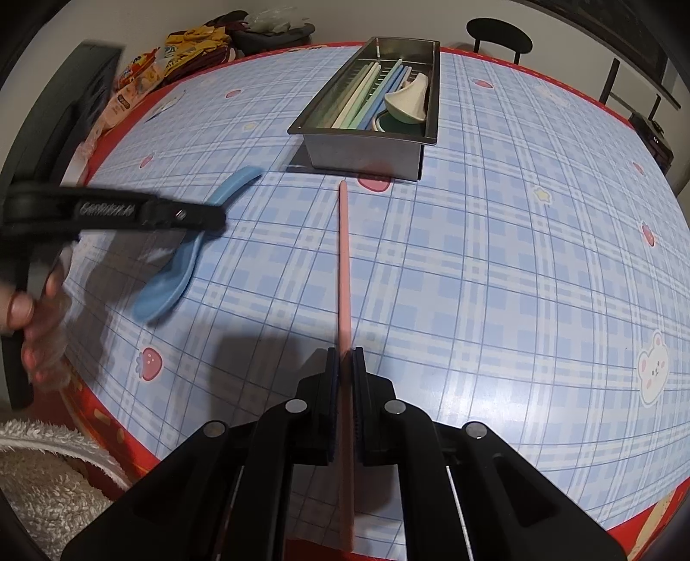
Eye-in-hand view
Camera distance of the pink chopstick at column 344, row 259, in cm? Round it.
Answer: 16 centimetres
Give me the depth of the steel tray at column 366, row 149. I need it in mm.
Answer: 157 millimetres
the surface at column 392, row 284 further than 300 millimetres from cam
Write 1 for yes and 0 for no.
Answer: 0
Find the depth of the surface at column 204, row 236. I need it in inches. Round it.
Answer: 7 inches
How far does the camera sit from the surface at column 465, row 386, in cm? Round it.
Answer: 12 centimetres
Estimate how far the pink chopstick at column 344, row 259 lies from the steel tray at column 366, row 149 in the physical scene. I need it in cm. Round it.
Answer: 8 centimetres
